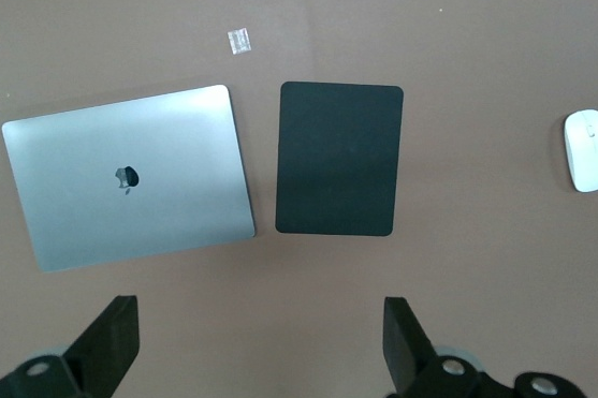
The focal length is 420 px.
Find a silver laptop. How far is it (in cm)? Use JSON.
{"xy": [135, 177], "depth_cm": 54.9}
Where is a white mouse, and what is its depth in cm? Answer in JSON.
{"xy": [591, 145], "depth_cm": 54.3}
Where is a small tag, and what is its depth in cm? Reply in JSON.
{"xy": [239, 43], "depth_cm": 53.9}
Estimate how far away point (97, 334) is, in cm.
12.1
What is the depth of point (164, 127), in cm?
54.2
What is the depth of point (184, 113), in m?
0.540
